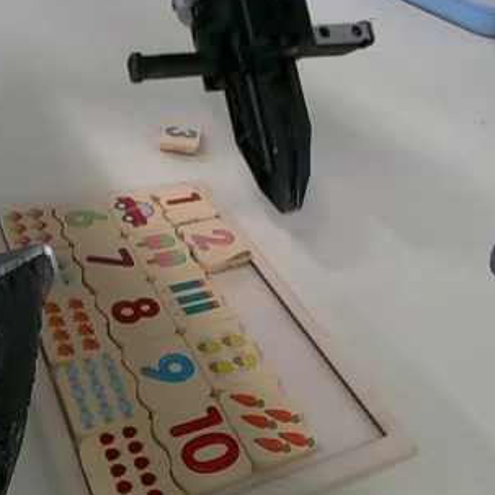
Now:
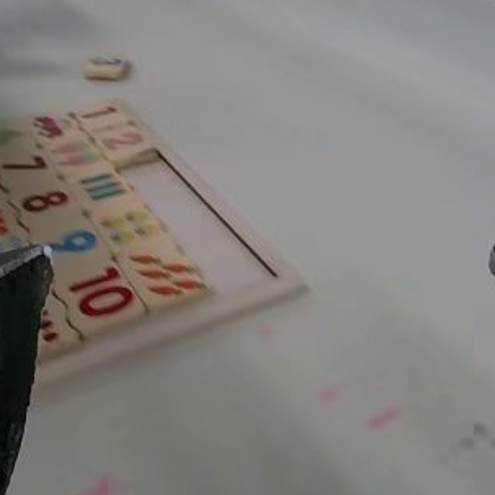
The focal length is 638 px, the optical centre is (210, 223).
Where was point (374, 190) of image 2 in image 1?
[472, 327]
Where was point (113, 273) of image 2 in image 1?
[215, 415]
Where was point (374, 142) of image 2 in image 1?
[465, 266]
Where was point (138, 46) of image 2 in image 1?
[211, 116]
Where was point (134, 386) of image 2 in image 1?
out of view
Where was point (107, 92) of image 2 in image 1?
[185, 171]
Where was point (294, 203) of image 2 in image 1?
[392, 337]
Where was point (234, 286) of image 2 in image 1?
[342, 444]
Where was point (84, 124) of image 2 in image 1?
[168, 213]
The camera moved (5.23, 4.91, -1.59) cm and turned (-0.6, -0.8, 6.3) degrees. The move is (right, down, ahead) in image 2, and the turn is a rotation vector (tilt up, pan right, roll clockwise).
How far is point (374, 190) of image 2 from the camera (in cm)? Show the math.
In image 1: (472, 327)
Lens distortion: small
With the camera's turn undone = (472, 327) rotated by (0.6, 0.8, -6.3) degrees = (492, 291)
Parallax in x = 492 − 374 = 118 px
Pixels from centre = 492 − 210 = 282 px
Depth = (focal length × move right − pixels from centre × move ahead) / parallax = (638 × 5.23 − 282 × (-1.59)) / 118 = (3336.74 − (-448.38)) / 118 = 3785.12 / 118 = 32.1 cm
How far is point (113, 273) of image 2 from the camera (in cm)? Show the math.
In image 1: (215, 415)
Lens distortion: small
With the camera's turn undone = (215, 415) rotated by (0.6, 0.8, -6.3) degrees = (244, 406)
Parallax in y = 406 − 273 = 133 px
Pixels from centre = 406 − 223 = 183 px
Depth = (focal length × move down − pixels from centre × move ahead) / parallax = (638 × 4.91 − 183 × (-1.59)) / 133 = (3132.58 − (-290.97)) / 133 = 3423.55 / 133 = 25.7 cm
